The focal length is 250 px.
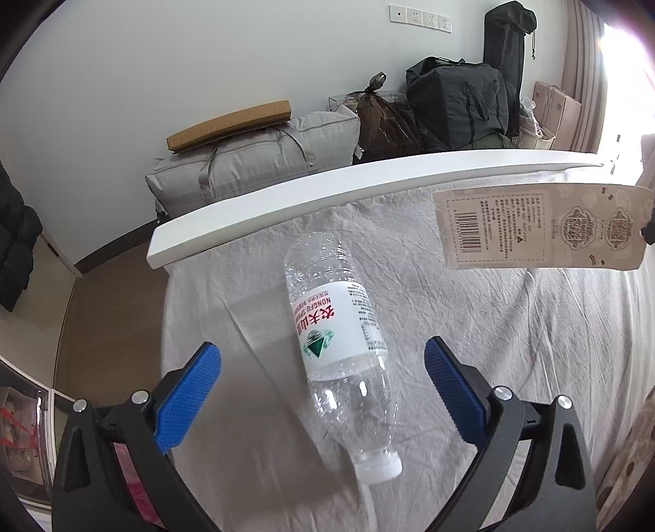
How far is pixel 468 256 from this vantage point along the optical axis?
0.18 meters

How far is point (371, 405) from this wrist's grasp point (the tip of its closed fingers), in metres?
0.06

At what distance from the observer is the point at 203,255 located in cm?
29.0

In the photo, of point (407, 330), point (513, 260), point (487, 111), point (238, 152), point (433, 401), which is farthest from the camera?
point (487, 111)

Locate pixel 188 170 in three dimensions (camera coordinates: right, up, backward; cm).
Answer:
(-39.6, 30.4, -61.9)

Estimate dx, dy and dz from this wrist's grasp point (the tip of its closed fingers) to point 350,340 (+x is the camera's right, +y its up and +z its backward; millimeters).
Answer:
(18, -9, -30)

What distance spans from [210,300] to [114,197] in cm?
108.0

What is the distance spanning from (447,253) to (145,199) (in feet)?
3.97

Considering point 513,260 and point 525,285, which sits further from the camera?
point 525,285

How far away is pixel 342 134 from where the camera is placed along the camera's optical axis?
682 millimetres

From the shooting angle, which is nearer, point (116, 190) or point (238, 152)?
point (238, 152)

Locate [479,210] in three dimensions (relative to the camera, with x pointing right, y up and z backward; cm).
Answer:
(11.5, 4.7, -15.5)

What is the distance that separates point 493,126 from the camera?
2.614 ft

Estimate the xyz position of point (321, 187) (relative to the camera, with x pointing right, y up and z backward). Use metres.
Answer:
(-0.003, 0.115, -0.322)

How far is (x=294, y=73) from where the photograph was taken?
28.51 inches

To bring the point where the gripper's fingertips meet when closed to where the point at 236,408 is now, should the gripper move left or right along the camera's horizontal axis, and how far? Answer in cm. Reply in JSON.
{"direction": "left", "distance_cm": 7.6}

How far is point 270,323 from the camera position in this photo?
0.24m

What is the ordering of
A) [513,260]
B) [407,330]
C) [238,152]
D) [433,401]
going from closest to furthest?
[513,260] → [433,401] → [407,330] → [238,152]

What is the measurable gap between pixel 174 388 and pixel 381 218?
0.29 m

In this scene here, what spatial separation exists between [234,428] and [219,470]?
0.04m

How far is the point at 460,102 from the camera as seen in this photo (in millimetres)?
709

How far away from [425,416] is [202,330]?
22.9 centimetres

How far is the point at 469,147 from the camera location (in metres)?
0.84

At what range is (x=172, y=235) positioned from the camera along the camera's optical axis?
298mm

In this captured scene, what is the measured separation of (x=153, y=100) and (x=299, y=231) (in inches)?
36.06

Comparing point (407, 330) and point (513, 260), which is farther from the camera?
point (407, 330)

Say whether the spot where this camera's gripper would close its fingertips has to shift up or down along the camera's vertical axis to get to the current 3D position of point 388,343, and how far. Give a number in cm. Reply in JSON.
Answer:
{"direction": "down", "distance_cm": 2.8}
